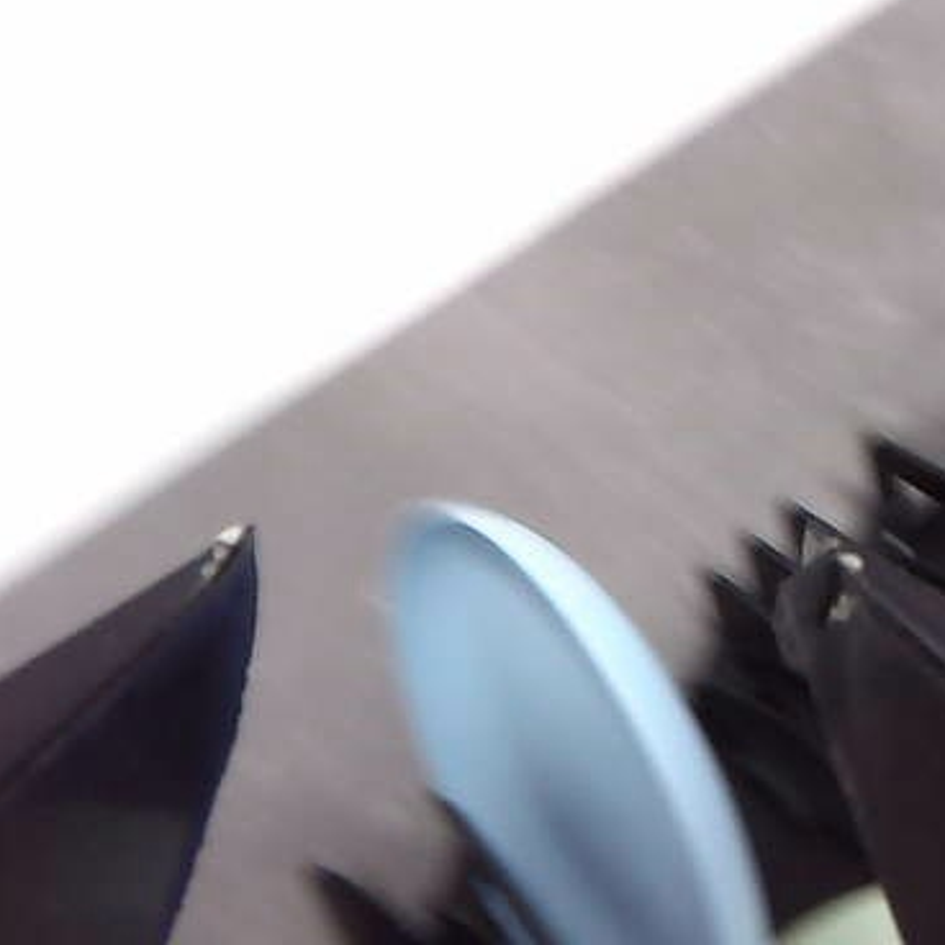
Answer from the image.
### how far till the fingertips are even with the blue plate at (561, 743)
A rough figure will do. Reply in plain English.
9 inches more.

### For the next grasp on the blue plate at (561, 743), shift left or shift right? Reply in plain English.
From what I can see, right.

